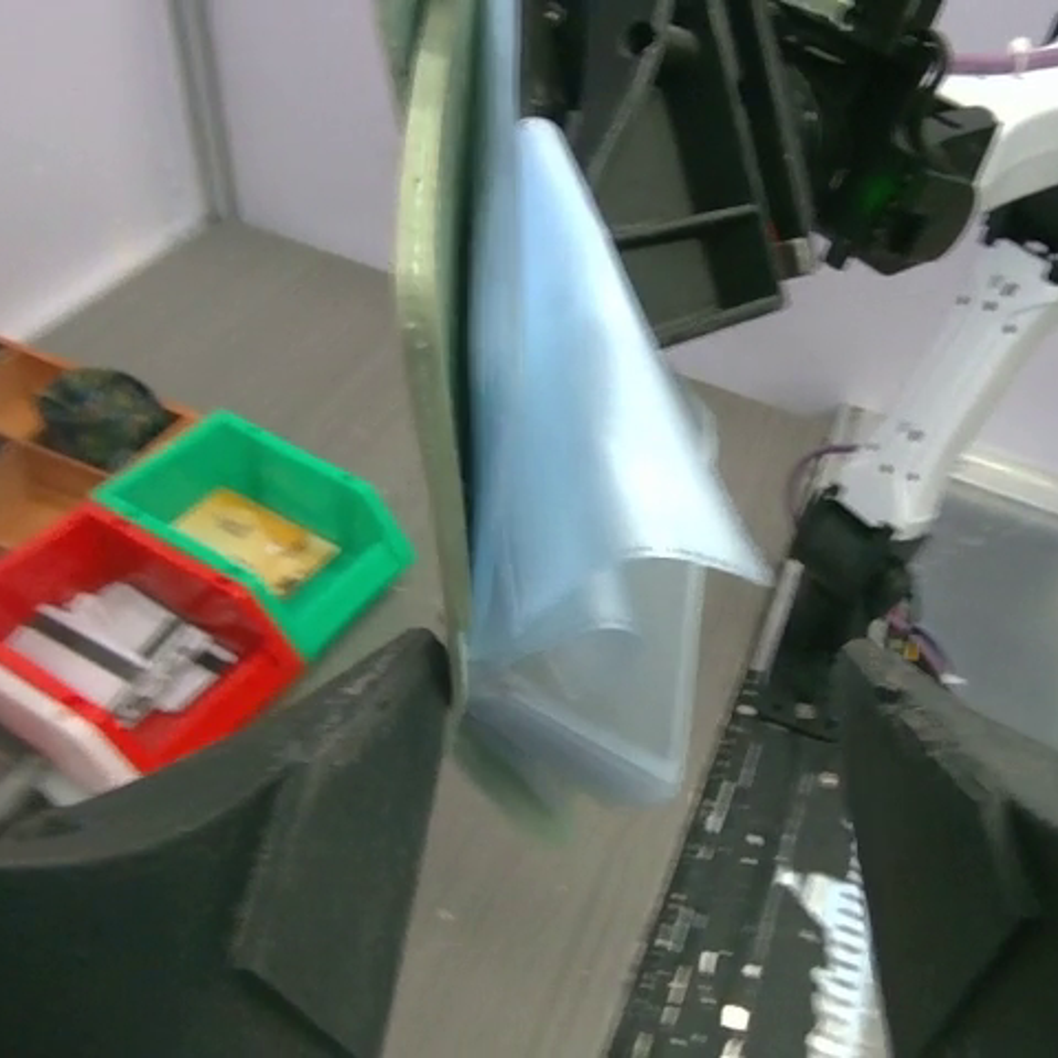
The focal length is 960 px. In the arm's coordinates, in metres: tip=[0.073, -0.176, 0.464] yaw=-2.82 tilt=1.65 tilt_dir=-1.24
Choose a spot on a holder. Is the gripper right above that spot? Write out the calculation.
Holder: at (435, 333)
Spot straight below the gripper: (636, 649)
Error right in the picture ≈ -0.034 m
Error up in the picture ≈ 0.016 m
Picture right, in the arm's axes = (cos(yaw), sin(yaw)) = (cos(-2.82), sin(-2.82)) = (-0.949, -0.316)
Picture up, in the arm's axes = (-sin(yaw), cos(yaw)) = (0.316, -0.949)
Move = error right * picture right + error up * picture up = -0.034 * (-0.949, -0.316) + 0.016 * (0.316, -0.949) = (0.037, -0.004) m
Goal = tip + move = (0.073, -0.176) + (0.037, -0.004) = (0.110, -0.180) m
Length of the move = sqrt(0.037^2 + (-0.004)^2) = 0.037 m
Lined up (within 0.02 m)? 0.037 >= 0.02, so no
